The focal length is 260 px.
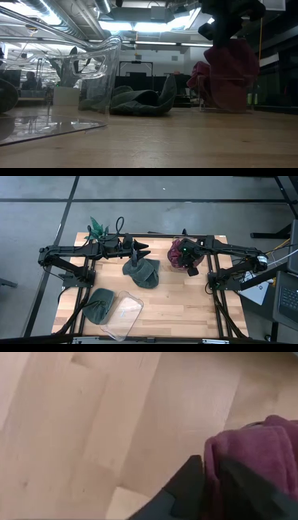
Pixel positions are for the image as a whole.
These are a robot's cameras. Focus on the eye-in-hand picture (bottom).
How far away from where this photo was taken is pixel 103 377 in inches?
11.69

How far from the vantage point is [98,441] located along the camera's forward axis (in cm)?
29.8

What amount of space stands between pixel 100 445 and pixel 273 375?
0.686 ft

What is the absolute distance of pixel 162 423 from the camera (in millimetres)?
289

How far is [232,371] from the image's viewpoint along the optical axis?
281mm

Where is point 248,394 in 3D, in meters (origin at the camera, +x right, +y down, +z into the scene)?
(0.111, -0.046, 0.279)

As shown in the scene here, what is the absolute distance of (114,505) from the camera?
29.6cm

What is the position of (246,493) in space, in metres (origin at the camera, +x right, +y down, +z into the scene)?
(0.026, 0.015, 0.068)

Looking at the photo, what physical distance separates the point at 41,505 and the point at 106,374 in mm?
163

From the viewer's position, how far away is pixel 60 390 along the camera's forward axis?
30.2 cm

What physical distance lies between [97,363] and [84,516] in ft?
0.559

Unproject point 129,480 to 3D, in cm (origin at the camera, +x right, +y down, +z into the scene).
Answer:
(-2.1, 4.9, 29.4)

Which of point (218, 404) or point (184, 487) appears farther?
point (218, 404)

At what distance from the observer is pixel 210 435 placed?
28.3 cm

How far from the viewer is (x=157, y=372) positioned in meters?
0.290

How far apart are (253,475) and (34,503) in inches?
11.12

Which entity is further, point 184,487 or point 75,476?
point 75,476

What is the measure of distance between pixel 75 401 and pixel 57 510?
12.3 centimetres

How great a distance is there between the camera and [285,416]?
27.4cm

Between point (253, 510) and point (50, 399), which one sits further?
point (50, 399)

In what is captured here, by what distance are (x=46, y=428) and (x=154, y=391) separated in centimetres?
12.7
